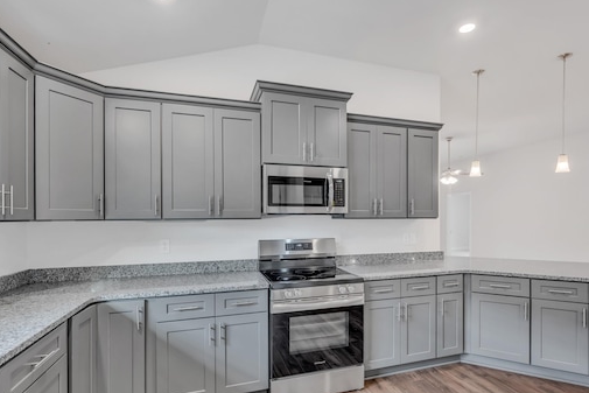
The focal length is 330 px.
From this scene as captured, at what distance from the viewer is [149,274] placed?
111 inches

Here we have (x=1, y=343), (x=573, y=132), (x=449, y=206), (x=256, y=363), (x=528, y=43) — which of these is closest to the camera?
(x=1, y=343)

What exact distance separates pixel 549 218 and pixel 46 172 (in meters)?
7.96

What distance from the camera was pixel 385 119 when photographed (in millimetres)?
3240

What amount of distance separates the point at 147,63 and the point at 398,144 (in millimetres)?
2460

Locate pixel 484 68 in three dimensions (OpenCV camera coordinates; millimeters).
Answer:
(2146, -1428, 3649)

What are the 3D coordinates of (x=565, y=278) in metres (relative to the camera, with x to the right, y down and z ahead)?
(2.27, 0.69, 2.58)

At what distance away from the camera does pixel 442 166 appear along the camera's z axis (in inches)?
378

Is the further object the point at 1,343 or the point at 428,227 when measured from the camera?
the point at 428,227

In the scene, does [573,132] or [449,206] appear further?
[449,206]

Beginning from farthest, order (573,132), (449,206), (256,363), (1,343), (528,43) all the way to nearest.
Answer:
(449,206), (573,132), (528,43), (256,363), (1,343)

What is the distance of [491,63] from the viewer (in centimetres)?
353

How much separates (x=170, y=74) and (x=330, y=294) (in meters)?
2.43

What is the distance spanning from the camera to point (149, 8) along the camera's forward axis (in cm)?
238

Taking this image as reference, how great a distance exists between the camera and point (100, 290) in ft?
7.52

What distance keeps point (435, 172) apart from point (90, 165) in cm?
311

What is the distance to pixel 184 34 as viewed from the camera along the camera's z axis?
280cm

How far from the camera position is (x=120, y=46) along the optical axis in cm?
272

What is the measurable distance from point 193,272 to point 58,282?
98 cm

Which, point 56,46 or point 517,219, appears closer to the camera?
point 56,46

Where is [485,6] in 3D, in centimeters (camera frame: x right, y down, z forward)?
(153, -150, 261)

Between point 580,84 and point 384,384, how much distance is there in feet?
14.0

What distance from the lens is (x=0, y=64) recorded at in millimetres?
1854
